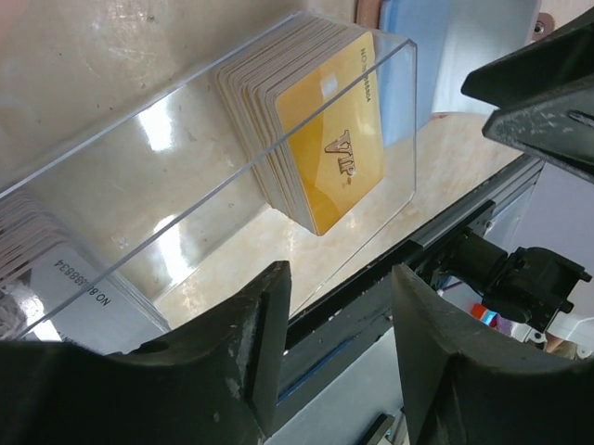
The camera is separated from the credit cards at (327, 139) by 0.174 metres.
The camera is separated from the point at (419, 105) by 0.277 metres.
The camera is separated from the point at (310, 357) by 0.385 metres.
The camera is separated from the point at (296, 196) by 0.191 metres.
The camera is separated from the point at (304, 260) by 0.297 metres.
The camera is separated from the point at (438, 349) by 0.072 metres.
